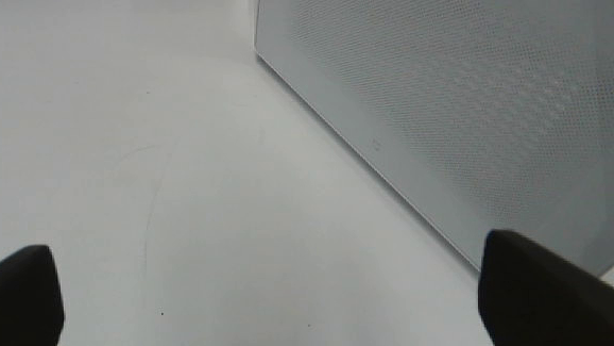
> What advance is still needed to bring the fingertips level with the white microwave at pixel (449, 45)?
0.232 m.
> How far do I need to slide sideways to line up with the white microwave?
0.115 m right, roughly.
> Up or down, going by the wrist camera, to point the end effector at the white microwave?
Move the hand up.
